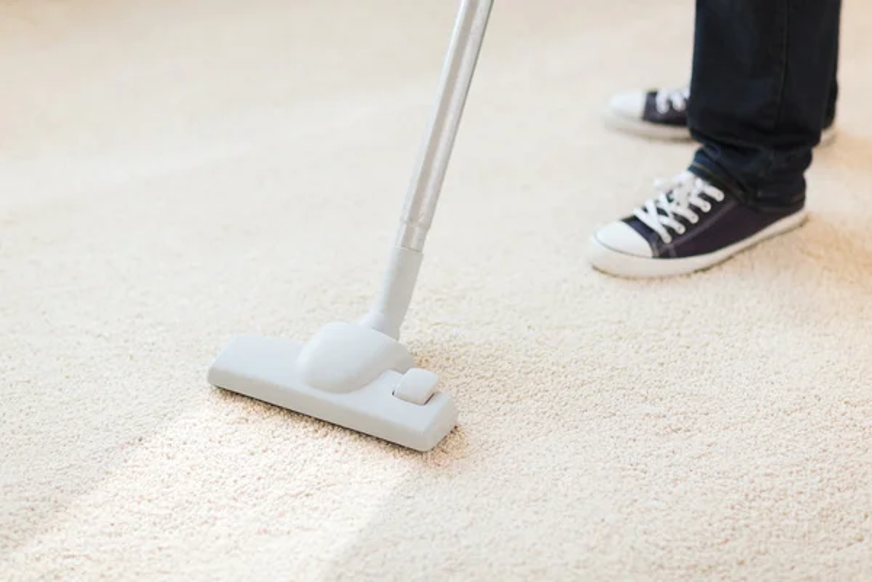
The white rubber sole at <673, 131> has a depth from the camera of 1.91 m.
The sneaker at <664, 114> lies at roughly 1.91 m from the camera.
